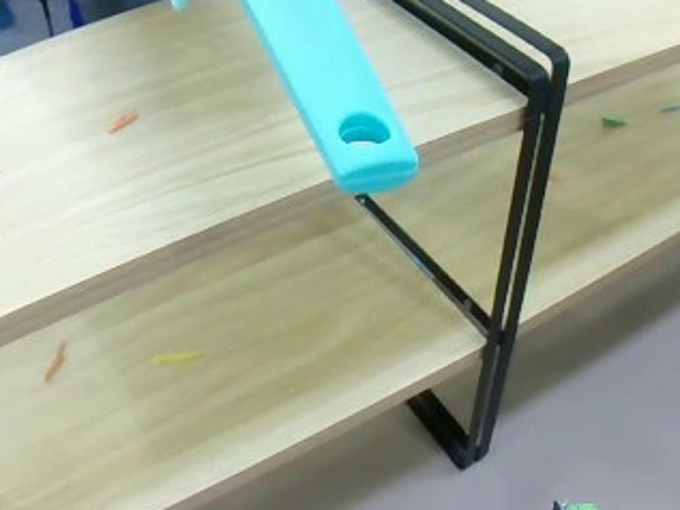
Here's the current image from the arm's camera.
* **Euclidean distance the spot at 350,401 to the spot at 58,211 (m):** 0.217
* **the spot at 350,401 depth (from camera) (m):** 0.453
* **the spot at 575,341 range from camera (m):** 0.681
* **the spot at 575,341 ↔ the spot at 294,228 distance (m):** 0.290
